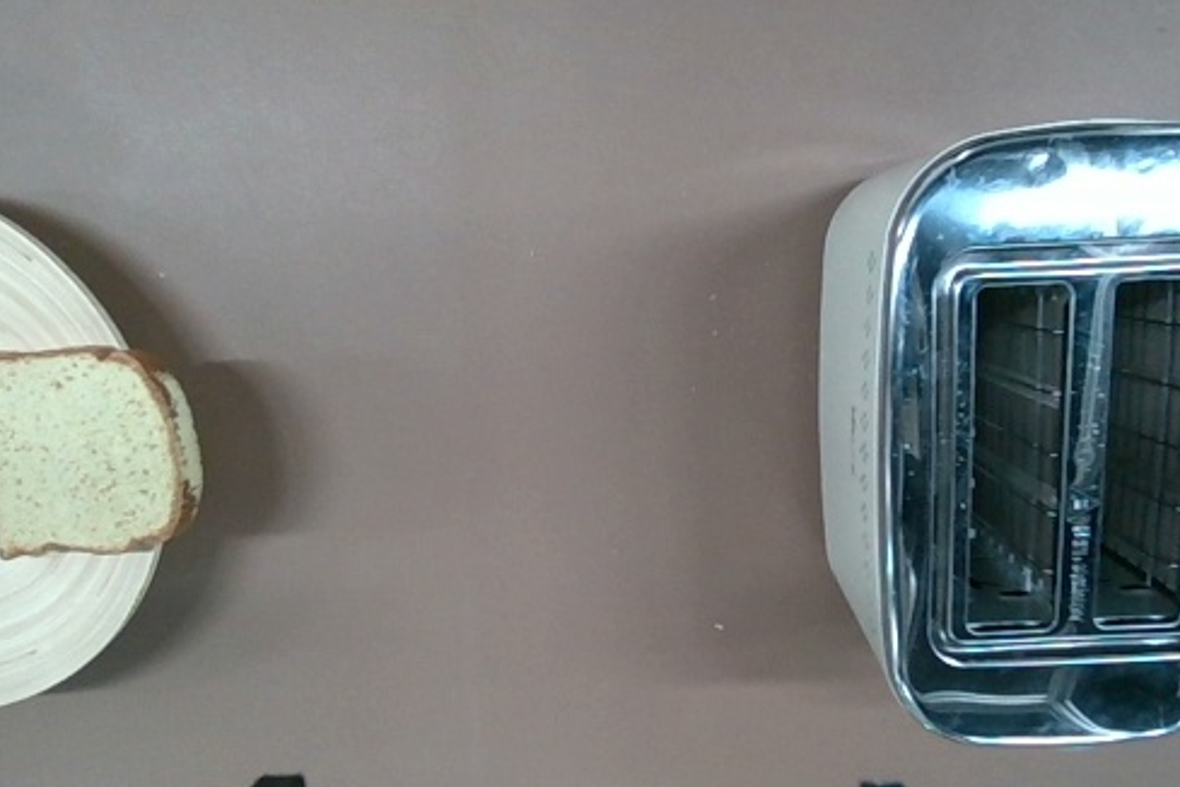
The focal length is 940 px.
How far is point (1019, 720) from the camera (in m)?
0.387
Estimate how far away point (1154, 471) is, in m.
0.389
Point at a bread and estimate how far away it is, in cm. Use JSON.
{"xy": [80, 433], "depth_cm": 50.8}
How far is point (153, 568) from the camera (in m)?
0.531
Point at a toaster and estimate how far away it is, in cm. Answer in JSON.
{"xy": [1050, 327], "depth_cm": 36.4}
